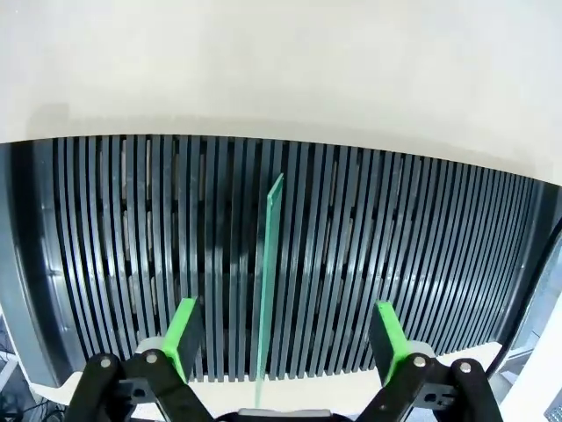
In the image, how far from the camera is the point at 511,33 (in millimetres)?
204

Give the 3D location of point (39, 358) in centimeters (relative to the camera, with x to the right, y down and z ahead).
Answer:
(-17.2, 9.9, 16.0)

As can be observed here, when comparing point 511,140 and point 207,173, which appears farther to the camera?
point 511,140

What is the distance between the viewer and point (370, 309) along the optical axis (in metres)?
0.22

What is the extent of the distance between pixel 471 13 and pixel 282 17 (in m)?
0.17

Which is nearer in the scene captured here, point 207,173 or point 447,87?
point 207,173

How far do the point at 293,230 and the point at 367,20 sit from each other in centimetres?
15.8

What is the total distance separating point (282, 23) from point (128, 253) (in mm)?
180

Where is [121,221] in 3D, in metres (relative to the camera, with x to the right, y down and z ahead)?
(-0.096, 0.001, 0.175)

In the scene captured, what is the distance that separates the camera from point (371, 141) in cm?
21.2

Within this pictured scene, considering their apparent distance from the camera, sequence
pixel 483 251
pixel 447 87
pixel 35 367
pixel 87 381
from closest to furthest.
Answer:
pixel 87 381 < pixel 35 367 < pixel 447 87 < pixel 483 251

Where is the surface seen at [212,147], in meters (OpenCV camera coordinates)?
(-0.038, -0.041, 0.172)

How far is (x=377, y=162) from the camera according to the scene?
192mm

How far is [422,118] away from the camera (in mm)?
213

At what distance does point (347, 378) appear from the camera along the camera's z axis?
26.6 cm

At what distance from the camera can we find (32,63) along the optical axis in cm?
15.1

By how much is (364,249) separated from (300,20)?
0.16 metres

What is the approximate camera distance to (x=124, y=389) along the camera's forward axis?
0.08m

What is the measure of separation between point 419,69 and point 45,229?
286 millimetres

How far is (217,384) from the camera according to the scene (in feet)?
0.79

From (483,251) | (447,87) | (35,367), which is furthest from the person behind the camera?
(483,251)

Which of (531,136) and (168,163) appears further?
(531,136)

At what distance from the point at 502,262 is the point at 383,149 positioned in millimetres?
172
